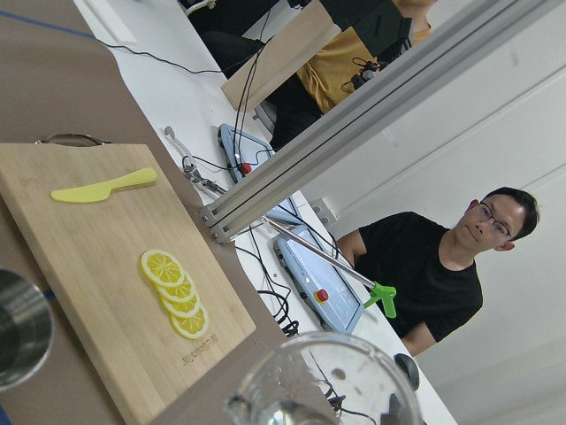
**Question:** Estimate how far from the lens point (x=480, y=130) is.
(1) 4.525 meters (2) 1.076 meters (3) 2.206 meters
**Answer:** 3

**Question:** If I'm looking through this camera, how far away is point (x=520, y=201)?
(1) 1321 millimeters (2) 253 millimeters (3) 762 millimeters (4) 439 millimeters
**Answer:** 1

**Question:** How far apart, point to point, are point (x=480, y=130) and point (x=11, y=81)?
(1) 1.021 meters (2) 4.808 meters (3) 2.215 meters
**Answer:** 3

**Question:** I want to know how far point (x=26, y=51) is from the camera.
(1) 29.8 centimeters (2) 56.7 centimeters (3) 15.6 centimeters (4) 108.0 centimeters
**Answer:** 2

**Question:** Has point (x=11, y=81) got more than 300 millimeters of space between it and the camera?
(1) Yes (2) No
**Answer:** 1

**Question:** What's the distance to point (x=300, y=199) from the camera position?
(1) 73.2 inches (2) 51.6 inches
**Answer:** 2

